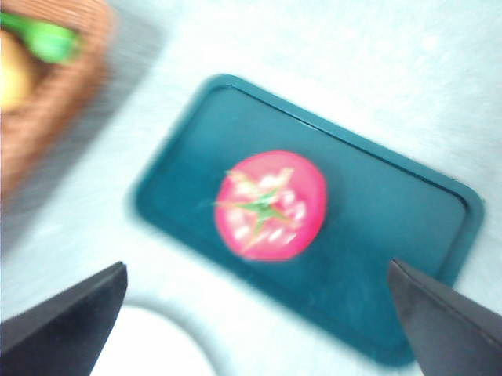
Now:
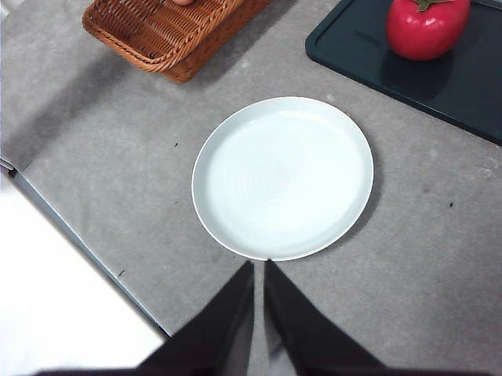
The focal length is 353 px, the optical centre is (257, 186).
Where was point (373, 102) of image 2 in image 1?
[223, 298]
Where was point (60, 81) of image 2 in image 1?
out of view
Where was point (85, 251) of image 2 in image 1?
out of view
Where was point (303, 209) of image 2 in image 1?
out of view
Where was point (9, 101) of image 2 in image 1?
out of view
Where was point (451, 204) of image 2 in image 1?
out of view
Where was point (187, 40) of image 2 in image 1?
out of view
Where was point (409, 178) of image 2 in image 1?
out of view
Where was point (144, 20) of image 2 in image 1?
out of view
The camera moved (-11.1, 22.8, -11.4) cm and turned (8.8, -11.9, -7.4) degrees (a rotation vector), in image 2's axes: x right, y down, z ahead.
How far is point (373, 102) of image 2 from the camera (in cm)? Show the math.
Match in image 1: (223, 298)
Lens distortion: small
Without the rotation = (223, 298) rotated by (-8.8, 11.9, 7.4) degrees = (278, 360)
Parallax in y = 360 - 102 = 258 px
Pixels from centre = 360 - 186 = 174 px
Depth = (focal length * move down - pixels from centre * move ahead) / parallax = (353 * 22.8 - 174 * (-11.4)) / 258 = (8048.4 - (-1983.6)) / 258 = 10032 / 258 = 38.9 cm
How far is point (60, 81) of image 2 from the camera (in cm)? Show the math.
Match in image 1: out of view, so can't triangulate
Depth ≈ 53.2 cm
